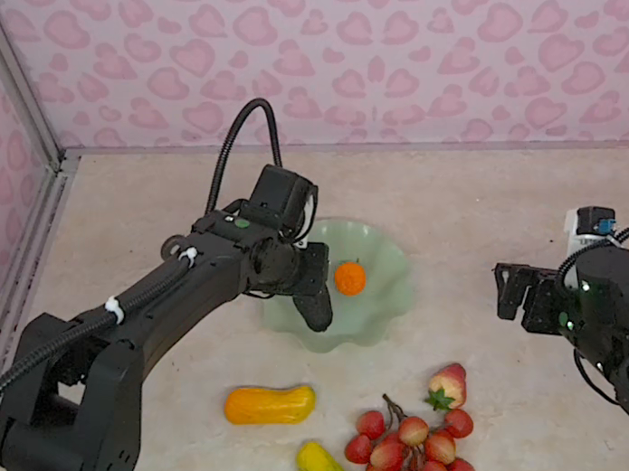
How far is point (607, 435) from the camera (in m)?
0.900
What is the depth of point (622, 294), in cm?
59.3
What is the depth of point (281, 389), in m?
0.920
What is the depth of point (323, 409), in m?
0.921
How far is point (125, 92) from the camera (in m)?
1.172
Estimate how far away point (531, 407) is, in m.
0.922
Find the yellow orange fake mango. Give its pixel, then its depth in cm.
(291, 404), 88.8 cm
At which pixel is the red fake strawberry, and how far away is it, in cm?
(447, 386), 88.8 cm
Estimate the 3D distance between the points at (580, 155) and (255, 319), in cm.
66.3
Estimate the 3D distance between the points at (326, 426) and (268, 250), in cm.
34.7
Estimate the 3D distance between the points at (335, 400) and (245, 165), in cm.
47.8
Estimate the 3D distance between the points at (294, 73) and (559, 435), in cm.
69.3
